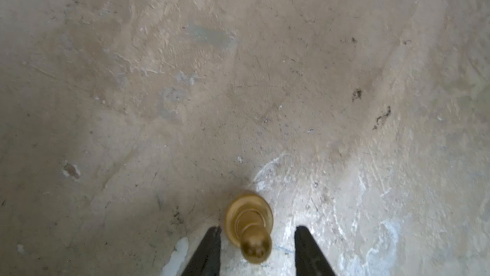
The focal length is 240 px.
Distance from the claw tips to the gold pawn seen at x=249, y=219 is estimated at 0.018 m.
